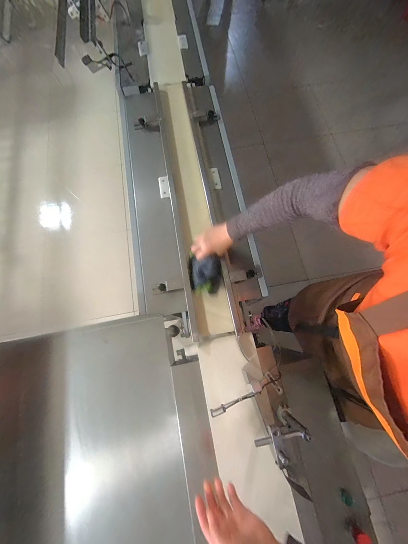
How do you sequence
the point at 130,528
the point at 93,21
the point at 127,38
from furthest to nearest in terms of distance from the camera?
the point at 127,38
the point at 93,21
the point at 130,528

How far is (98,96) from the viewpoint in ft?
5.605

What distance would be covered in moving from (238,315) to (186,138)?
0.661 metres

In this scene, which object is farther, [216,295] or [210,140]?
[210,140]

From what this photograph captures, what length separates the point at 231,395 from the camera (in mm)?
560

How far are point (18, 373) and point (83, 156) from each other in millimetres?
2168

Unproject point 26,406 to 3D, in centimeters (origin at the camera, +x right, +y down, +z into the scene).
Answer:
(-47.8, 36.2, 54.1)

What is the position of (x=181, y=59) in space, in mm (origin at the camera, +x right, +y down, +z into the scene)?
(-105, -990, 935)

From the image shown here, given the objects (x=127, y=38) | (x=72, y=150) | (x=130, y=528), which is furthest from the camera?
(x=72, y=150)

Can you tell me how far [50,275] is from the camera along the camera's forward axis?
1384 millimetres

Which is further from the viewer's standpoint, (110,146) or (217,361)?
(110,146)

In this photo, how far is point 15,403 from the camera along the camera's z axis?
52.8 cm

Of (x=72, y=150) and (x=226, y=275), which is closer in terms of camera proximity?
(x=226, y=275)

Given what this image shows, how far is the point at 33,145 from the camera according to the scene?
1786 millimetres

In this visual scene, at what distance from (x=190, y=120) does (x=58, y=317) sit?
4.462ft

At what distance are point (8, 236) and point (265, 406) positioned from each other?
2.058 metres

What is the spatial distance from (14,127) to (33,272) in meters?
1.283

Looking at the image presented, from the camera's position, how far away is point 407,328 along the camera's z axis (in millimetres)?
218

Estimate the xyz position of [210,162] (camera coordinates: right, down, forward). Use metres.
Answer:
(0.024, -0.400, 0.733)

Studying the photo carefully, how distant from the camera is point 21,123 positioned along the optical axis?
169.7 centimetres

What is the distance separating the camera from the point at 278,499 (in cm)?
45.6

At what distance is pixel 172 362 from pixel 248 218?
1.430 ft

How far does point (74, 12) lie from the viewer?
2.996ft
